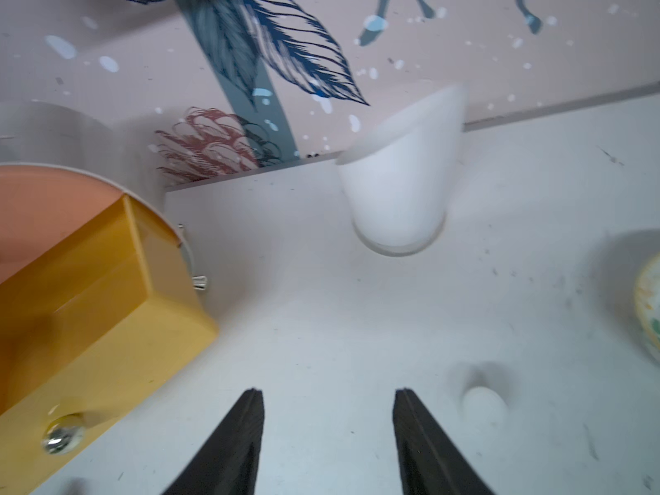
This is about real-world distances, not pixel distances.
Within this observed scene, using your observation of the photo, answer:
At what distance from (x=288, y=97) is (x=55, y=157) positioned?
0.323m

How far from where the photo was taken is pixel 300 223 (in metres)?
0.419

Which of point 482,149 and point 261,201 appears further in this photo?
point 261,201

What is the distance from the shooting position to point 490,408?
8.79 inches

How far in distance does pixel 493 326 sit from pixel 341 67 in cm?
38.8

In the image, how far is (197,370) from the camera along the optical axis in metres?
0.343

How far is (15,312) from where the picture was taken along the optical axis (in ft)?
0.943

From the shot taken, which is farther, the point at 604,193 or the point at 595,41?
the point at 595,41

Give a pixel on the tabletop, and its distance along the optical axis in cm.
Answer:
(314, 326), 33.3 cm

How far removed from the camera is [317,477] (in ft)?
0.850

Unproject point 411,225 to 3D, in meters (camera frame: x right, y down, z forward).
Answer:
(0.085, -0.021, 0.291)

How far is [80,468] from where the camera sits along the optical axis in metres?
0.319

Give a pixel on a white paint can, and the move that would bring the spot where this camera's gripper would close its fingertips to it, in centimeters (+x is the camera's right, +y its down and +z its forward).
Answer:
(483, 400), offset (12.4, 6.5, 13.1)

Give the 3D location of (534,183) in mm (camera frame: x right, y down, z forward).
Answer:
(257, -75, 352)

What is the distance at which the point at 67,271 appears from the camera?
29.5 centimetres

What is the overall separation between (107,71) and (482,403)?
0.642 metres

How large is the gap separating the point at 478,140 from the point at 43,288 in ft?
1.869

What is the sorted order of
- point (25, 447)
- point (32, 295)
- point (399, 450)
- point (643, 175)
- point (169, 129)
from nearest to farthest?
1. point (399, 450)
2. point (25, 447)
3. point (32, 295)
4. point (643, 175)
5. point (169, 129)

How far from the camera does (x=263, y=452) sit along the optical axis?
0.918 feet
